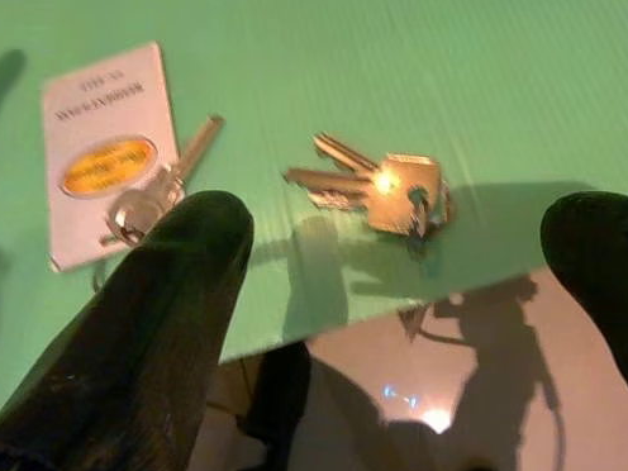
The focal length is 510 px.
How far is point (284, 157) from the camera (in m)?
0.184
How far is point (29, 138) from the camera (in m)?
0.204
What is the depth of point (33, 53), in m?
0.218
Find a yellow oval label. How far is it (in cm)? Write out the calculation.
Location: (106, 155)
Opposite edges: (62, 188), (155, 145)
Size in the image = sqrt((155 - 62)^2 + (188 - 145)^2) = 102 px
Real size ≈ 3.9 cm
Distance = focal length * real size / size in the image = 510 * 3.9 / 102 = 19.5 cm
